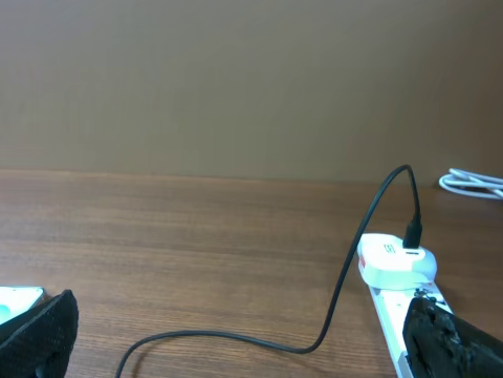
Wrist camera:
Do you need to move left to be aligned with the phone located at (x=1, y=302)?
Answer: Yes.
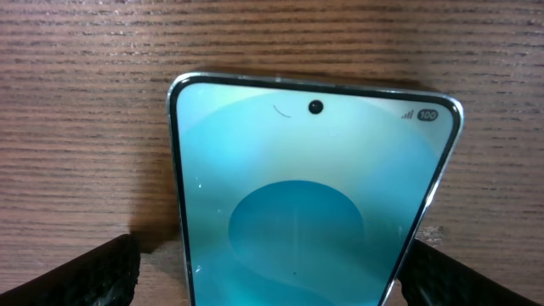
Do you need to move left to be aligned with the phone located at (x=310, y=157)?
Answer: No.
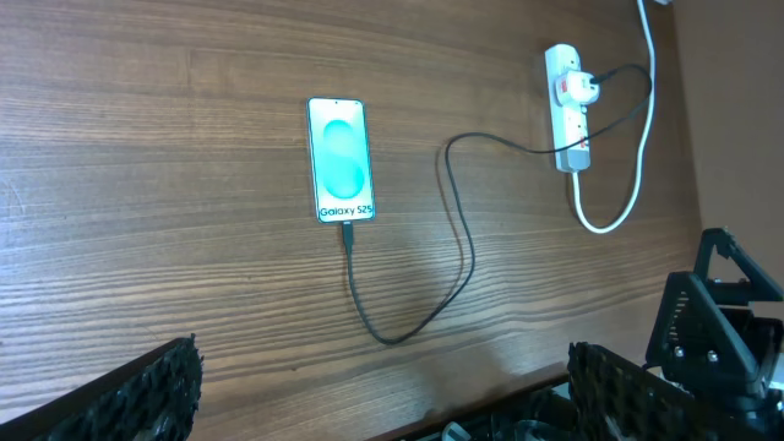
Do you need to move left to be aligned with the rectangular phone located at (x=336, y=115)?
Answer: Yes.
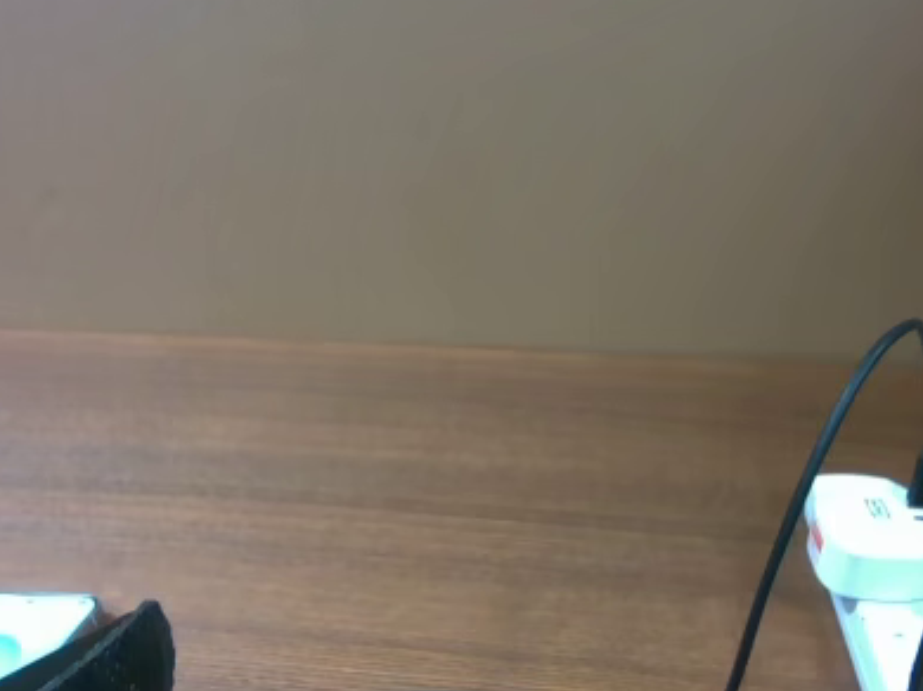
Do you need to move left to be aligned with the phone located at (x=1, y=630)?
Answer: Yes.
